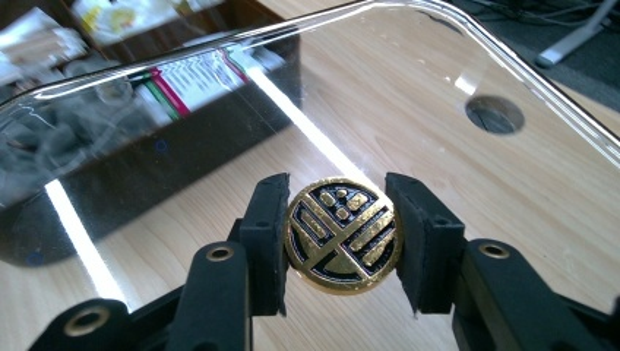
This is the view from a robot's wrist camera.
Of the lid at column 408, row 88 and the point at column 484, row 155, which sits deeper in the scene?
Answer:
The lid at column 408, row 88
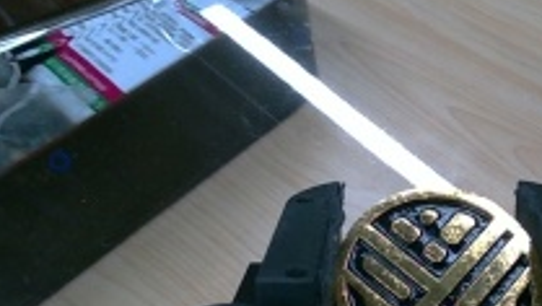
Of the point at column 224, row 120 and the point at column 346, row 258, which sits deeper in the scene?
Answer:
The point at column 224, row 120
